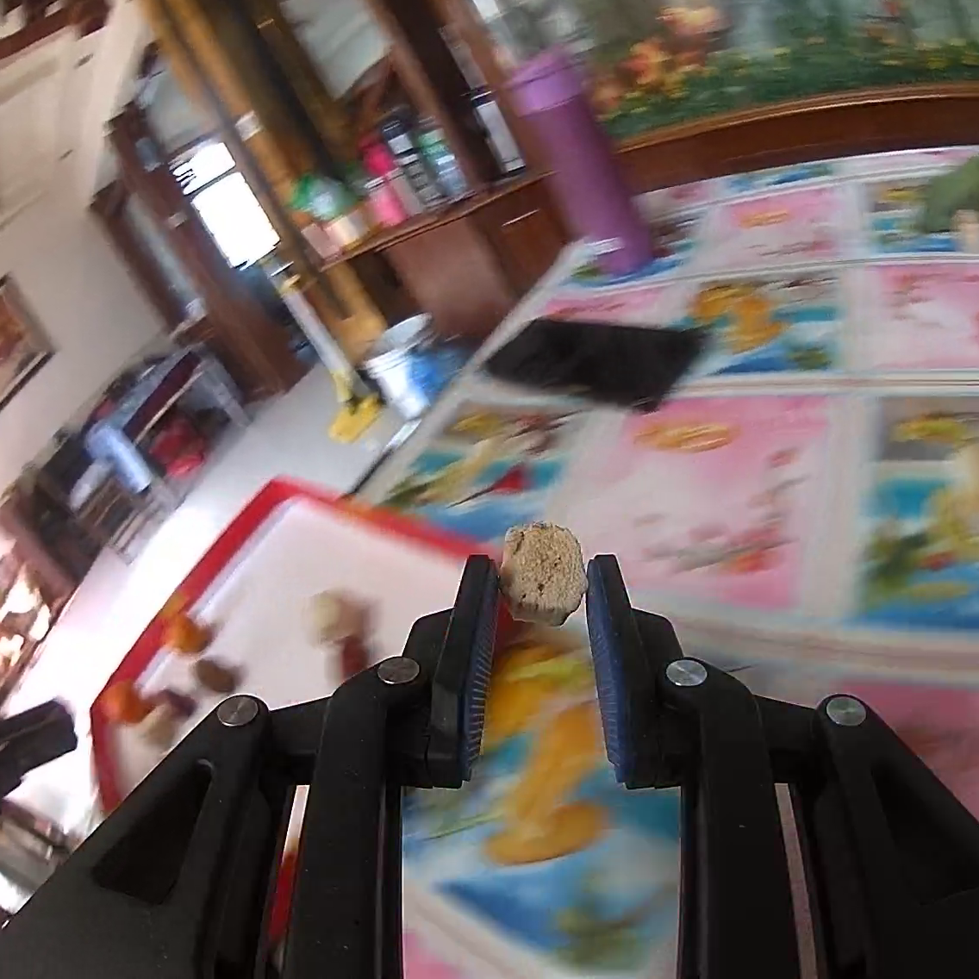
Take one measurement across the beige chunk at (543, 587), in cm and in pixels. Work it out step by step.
Physical size ≈ 2.6 cm
Endpoints: (537, 521), (548, 627)
Size in the image = √((548 − 537)² + (627 − 521)²) = 107 px
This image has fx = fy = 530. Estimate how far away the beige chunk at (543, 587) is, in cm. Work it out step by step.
Depth = focal length × physical size ÷ size in the image = 530 × 2.6 ÷ 107 = 12.9 cm
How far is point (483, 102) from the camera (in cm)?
137.7
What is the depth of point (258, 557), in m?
0.352
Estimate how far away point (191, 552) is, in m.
2.318
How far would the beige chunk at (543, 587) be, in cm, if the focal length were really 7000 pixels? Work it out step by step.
Depth = focal length × physical size ÷ size in the image = 7000 × 2.6 ÷ 107 = 170.1 cm
